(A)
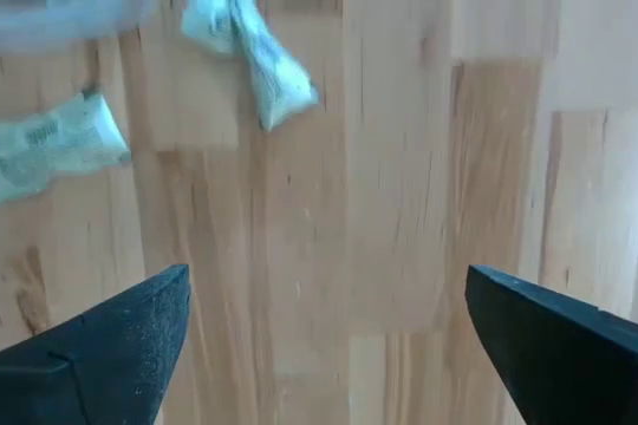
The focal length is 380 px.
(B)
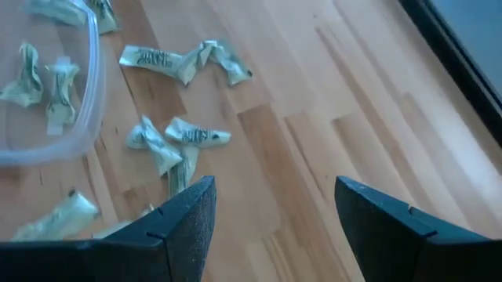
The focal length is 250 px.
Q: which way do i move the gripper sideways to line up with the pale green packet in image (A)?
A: Left
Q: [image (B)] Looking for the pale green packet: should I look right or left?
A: Left
